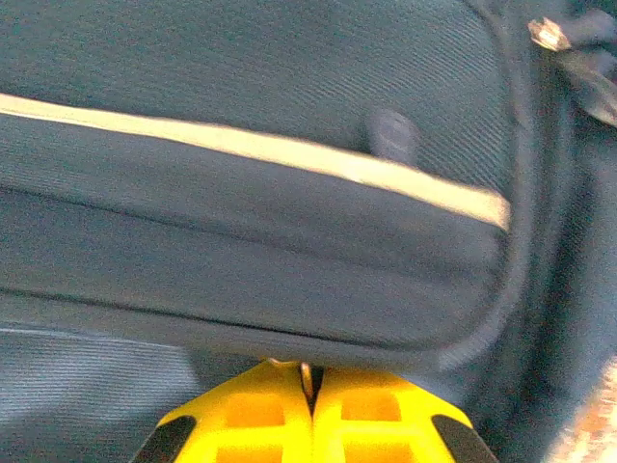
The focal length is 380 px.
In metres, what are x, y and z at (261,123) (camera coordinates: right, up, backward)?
(-0.012, 0.026, -0.090)

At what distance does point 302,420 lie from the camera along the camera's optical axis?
6.2 cm

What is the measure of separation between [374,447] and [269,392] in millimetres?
23

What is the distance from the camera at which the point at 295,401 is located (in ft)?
0.22

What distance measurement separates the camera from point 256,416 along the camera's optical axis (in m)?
0.07

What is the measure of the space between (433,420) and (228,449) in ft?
0.11

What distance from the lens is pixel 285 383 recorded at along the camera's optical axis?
76 mm

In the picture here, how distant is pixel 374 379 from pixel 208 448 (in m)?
0.04

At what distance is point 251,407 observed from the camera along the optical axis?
7.2 cm

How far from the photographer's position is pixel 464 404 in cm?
9.9

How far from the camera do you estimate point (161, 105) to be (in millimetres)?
89

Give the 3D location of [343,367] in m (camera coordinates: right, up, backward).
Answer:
(0.007, -0.028, -0.077)

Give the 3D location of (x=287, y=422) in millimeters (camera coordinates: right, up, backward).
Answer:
(-4, -32, -62)

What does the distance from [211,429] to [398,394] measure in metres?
0.03

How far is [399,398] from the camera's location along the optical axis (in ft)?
0.23

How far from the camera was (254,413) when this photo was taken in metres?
0.07
